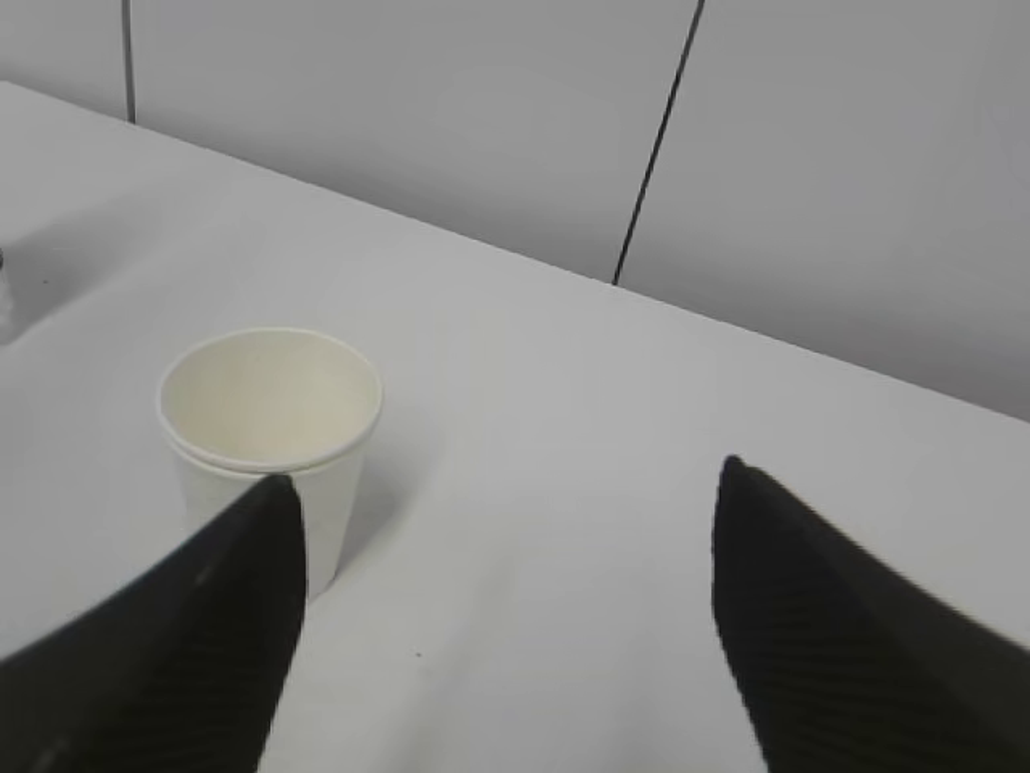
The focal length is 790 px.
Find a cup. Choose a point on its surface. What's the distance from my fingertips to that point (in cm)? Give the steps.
Where the fingertips would meet: pixel (510, 522), depth ≈ 12.1 cm
Cup: pixel (269, 435), depth ≈ 30.1 cm
Ahead = object depth - fingertip depth = 30.1 - 12.1 = 18.0 cm
Right of the fingertips ≈ -9.3 cm
Down from the fingertips ≈ 0.4 cm
Total distance = √(ahead² + right² + down²) = √(18.0² + (-9.3)² + 0.4²) = 20.3 cm
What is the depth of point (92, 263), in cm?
46.0
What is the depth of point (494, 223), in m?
0.60
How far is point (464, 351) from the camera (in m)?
0.46
